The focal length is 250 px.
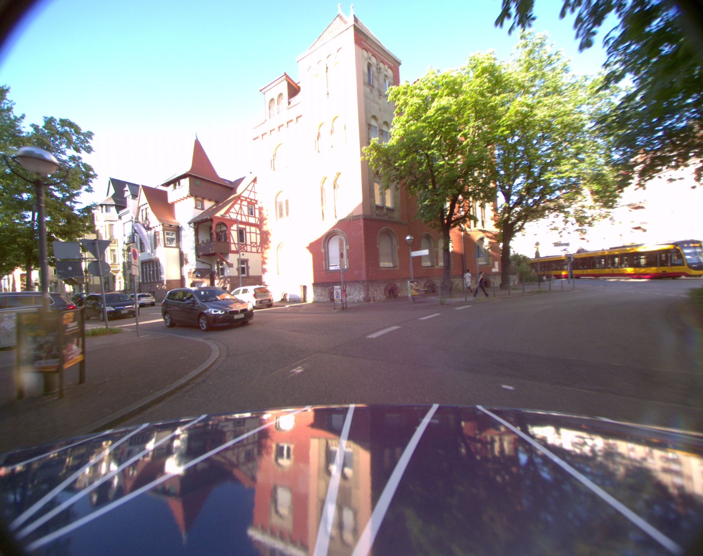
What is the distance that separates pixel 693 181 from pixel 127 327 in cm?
2496

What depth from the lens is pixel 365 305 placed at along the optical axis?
48.3ft

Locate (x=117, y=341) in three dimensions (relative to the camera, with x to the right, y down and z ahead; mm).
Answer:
(-7913, 2022, 8299)

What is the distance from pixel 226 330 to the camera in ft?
30.8

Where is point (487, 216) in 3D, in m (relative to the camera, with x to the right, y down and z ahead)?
(12.30, -5.86, 22.56)

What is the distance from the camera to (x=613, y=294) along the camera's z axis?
14.8 meters

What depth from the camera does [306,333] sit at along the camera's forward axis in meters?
7.95

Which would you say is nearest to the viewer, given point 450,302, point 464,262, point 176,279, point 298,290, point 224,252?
point 450,302

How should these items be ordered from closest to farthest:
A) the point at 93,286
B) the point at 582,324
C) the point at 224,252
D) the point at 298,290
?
the point at 582,324
the point at 298,290
the point at 224,252
the point at 93,286

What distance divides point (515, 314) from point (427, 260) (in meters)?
10.4

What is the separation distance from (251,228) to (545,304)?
29416mm

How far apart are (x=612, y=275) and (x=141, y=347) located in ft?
133

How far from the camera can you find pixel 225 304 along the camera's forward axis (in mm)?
9500

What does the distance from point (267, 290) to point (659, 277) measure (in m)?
34.7

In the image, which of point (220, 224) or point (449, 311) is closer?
point (449, 311)

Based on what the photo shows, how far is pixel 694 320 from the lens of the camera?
639cm

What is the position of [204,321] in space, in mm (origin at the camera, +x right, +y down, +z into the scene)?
(-5234, 1441, 8695)

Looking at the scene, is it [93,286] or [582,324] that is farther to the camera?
[93,286]

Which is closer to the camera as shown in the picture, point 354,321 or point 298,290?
point 354,321

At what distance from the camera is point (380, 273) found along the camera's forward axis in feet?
52.0

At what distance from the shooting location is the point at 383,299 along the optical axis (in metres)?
15.8

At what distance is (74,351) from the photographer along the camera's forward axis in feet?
13.1

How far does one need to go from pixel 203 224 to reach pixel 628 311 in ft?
111
